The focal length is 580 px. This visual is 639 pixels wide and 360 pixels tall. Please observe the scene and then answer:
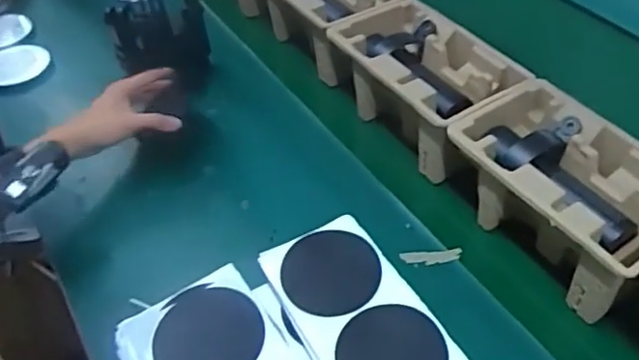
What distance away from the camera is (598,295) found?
51.6 centimetres

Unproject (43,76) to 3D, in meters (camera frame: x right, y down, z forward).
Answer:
(-0.403, -0.151, 0.874)

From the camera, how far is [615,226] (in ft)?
1.715

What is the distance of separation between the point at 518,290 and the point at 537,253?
0.217ft

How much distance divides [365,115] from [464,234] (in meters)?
0.220

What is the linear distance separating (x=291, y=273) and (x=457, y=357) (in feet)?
0.568

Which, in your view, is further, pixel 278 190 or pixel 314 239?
pixel 278 190

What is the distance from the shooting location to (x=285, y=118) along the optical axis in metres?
0.763

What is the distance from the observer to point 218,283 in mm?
558

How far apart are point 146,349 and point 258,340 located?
10.3cm

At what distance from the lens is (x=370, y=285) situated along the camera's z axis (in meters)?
0.548

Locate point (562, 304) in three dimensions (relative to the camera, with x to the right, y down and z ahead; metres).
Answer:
(0.238, 0.122, 0.562)

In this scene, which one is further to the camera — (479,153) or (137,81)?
(137,81)

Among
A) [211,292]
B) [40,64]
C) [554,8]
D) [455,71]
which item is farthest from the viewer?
[554,8]

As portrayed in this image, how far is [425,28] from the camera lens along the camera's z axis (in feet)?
2.394

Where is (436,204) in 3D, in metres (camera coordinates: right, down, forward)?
(0.136, 0.029, 0.669)

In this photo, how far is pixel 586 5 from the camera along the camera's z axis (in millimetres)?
1003

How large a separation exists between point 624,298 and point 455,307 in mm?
168

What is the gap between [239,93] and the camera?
803mm

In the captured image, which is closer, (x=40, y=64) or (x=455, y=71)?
(x=455, y=71)

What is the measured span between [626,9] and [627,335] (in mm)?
659

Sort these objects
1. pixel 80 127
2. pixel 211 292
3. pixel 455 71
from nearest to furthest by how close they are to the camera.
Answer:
pixel 211 292
pixel 80 127
pixel 455 71

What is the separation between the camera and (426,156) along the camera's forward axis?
2.198 feet
